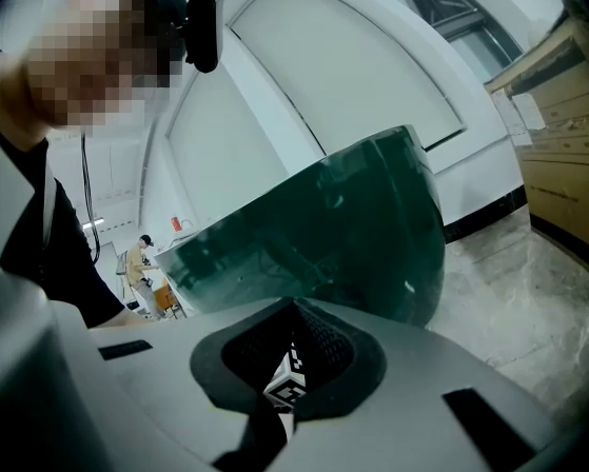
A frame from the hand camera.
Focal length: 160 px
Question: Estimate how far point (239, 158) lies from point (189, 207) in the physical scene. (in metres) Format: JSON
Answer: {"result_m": 1.22}

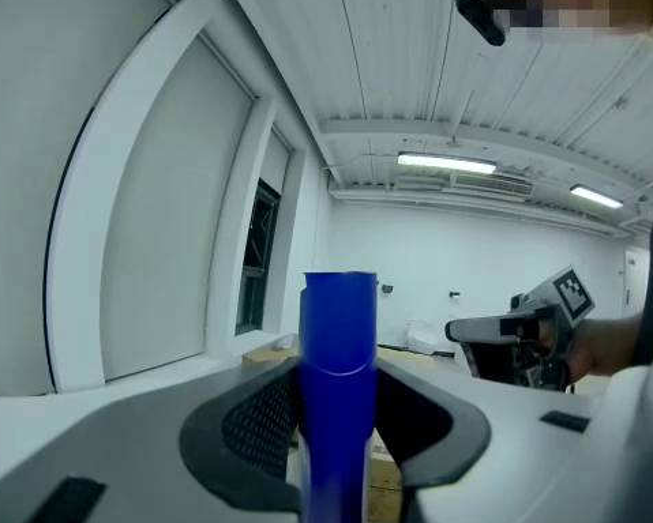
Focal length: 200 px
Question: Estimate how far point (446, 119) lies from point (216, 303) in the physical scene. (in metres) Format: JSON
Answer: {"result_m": 2.82}

